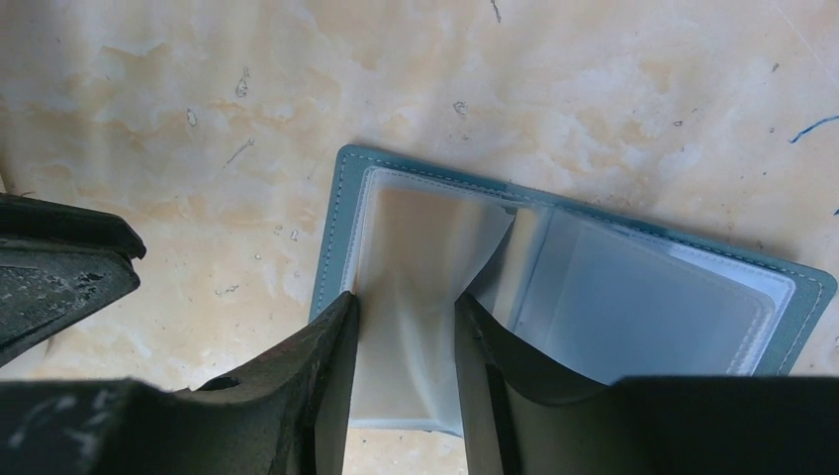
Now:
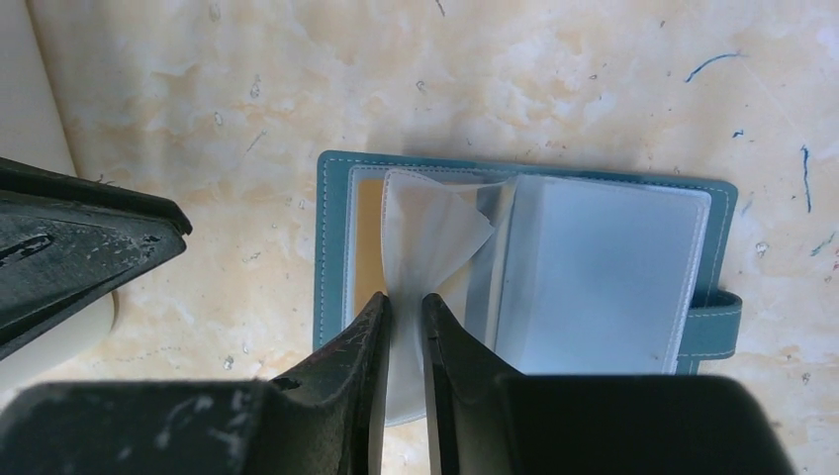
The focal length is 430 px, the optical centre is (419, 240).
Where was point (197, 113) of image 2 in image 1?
[163, 107]
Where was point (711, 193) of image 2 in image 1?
[798, 280]
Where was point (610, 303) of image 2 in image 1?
hidden
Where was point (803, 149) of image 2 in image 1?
out of view
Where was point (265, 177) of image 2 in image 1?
[249, 197]
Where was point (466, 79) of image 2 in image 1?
[518, 107]
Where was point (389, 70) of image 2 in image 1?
[420, 83]
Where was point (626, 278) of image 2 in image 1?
hidden
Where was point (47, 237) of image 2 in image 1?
moved
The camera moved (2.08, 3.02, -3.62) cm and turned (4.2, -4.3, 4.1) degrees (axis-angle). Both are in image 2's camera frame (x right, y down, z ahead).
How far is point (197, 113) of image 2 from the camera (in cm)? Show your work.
In image 1: (163, 107)
Lens distortion: small
Corrected for the turn = (163, 107) rotated by (-4.2, 4.3, -4.1) degrees = (202, 162)
Shift in y = 162 - 113 = 49 px
Pixels from centre = 162 - 240 = -78 px
Depth = (focal length * move down - pixels from centre * move ahead) / shift = (430 * 3.02 - (-78) * (-3.62)) / 49 = (1298.6 - 282.36) / 49 = 1016.24 / 49 = 20.7 cm
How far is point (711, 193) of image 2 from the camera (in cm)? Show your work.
In image 1: (798, 280)
Lens distortion: small
Corrected for the turn = (798, 280) rotated by (-4.2, 4.3, -4.1) degrees = (866, 285)
Shift in x = 866 - 711 = 155 px
Pixels from centre = 866 - 419 = 447 px
Depth = (focal length * move right - pixels from centre * move ahead) / shift = (430 * 2.08 - 447 * (-3.62)) / 155 = (894.4 - (-1618.14)) / 155 = 2512.54 / 155 = 16.2 cm
